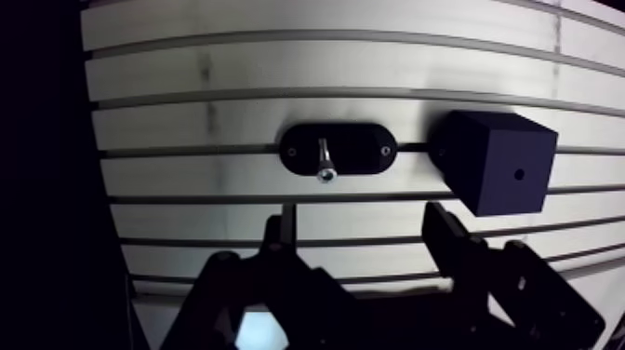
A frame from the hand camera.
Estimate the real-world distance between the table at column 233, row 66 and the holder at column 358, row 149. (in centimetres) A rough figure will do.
Approx. 13 cm.
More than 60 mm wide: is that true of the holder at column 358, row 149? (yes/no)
No.
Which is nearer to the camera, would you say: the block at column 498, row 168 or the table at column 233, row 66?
The block.
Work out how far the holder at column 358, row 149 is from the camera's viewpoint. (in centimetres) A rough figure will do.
Approx. 30 cm.
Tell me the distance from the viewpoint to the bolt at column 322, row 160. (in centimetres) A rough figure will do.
Approx. 27 cm.
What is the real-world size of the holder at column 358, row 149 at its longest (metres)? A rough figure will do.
Approx. 0.10 m.
